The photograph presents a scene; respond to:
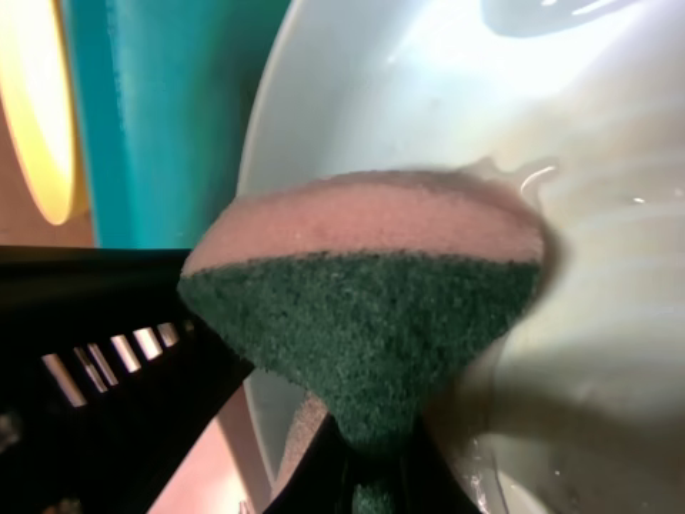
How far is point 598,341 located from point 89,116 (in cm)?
23.4

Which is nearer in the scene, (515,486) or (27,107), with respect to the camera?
(515,486)

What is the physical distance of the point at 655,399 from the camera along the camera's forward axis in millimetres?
65

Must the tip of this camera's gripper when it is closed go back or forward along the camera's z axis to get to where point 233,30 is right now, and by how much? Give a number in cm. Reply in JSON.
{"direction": "forward", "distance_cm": 4.2}

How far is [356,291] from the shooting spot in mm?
67

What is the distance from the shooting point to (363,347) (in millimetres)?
69

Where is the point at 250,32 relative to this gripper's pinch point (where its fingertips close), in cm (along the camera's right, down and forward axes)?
(-3.2, -9.8, 3.6)

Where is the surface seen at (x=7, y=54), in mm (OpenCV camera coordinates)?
(-241, -146, 347)

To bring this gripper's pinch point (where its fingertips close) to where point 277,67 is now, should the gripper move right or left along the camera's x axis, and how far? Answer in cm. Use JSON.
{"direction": "left", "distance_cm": 1.8}

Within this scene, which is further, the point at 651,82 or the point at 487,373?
the point at 487,373

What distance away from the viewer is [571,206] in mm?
68

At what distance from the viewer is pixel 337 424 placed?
7.7 centimetres

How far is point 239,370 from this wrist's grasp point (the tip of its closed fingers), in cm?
4.2

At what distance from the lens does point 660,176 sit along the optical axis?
0.060 metres

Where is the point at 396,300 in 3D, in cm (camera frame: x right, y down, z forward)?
(0.8, 0.6, 6.6)

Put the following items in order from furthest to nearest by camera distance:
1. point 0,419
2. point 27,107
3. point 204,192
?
point 27,107 > point 204,192 > point 0,419

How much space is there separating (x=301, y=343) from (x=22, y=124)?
379mm

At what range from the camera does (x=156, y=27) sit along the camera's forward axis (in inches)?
6.83

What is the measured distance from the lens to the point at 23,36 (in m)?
0.325

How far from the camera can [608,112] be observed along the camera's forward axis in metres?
0.063

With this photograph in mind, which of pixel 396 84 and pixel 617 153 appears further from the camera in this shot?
pixel 396 84

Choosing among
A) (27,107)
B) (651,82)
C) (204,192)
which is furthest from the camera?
(27,107)

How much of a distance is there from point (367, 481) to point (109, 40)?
21.4 cm

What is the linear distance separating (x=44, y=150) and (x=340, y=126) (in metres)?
0.327

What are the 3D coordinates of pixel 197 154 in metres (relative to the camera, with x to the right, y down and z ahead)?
(-0.051, -0.036, 0.168)
